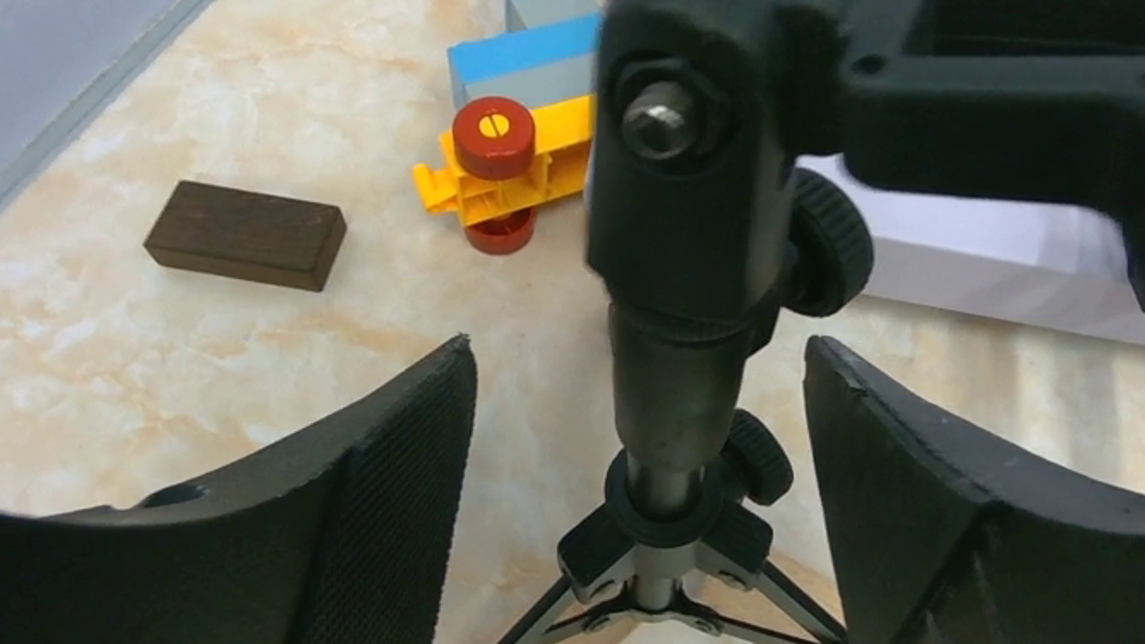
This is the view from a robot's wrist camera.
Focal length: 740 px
For an arm entering from the left edge of the camera's view, which of the brown block at (245, 235) or the blue-yellow-red toy is first in line? the brown block
To centre the brown block at (245, 235) in a zoomed-in view, which direction should the image itself be dragged, right or left? right
Scanning upward from the bottom edge of the image, which of the blue-yellow-red toy or the brown block at (245, 235) do you hit first? the brown block
Sorting by position in the frame with the highest in the image listed first, which of the brown block at (245, 235) or the blue-yellow-red toy comes first? the blue-yellow-red toy
